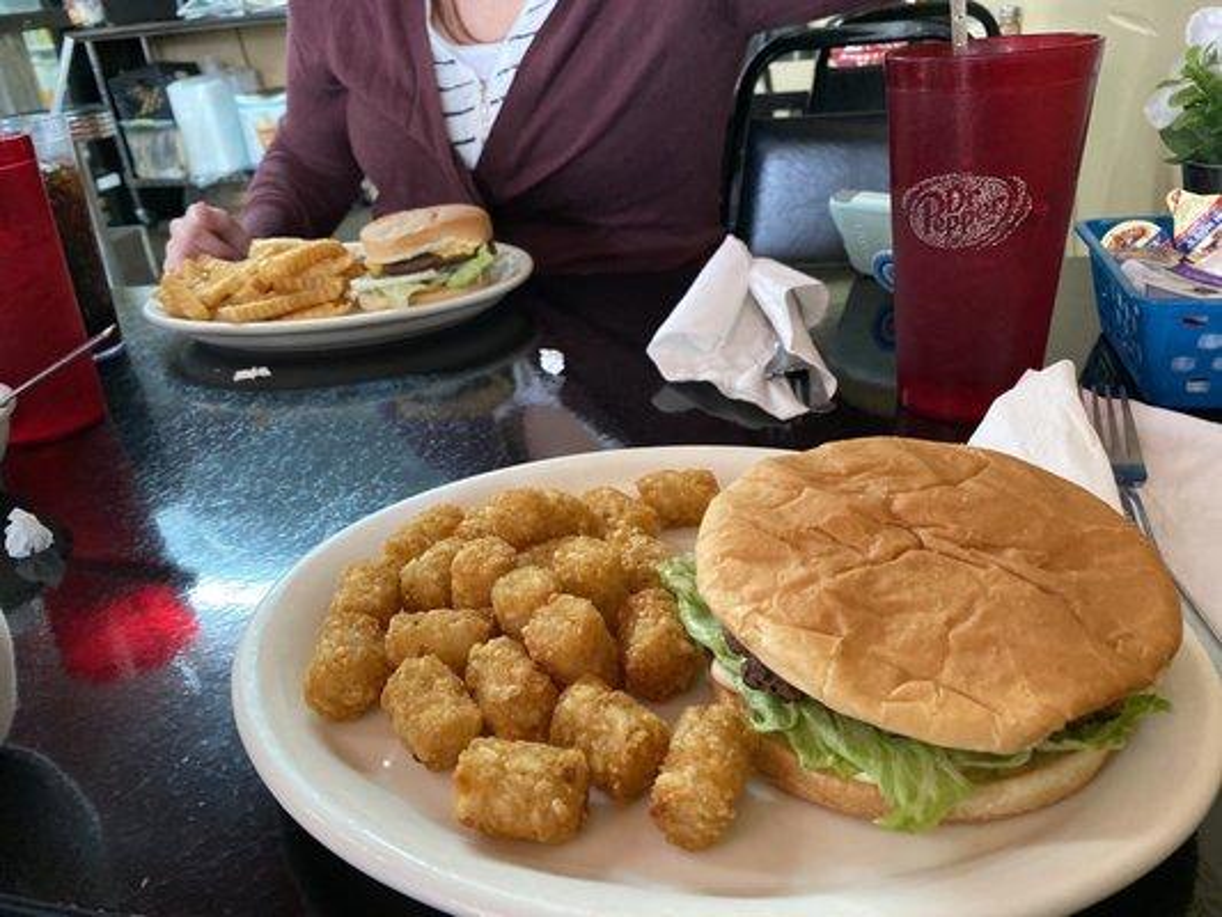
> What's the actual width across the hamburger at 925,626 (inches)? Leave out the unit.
4
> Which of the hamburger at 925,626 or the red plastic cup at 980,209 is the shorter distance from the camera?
hamburger
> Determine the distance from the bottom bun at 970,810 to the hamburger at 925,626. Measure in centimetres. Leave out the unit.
5
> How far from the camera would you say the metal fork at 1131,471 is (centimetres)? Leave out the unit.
58
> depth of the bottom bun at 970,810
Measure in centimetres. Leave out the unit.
46
